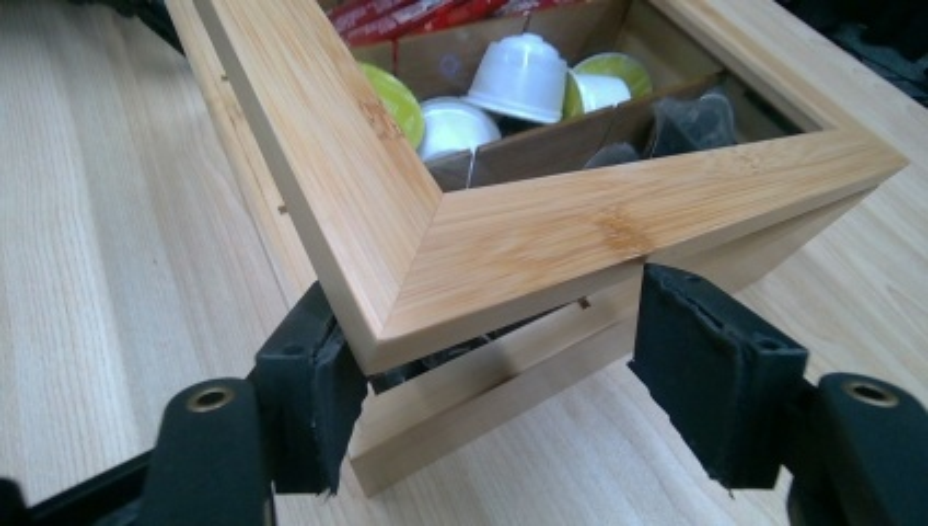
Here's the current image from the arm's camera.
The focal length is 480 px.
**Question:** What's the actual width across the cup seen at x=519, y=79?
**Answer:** 4.0 cm

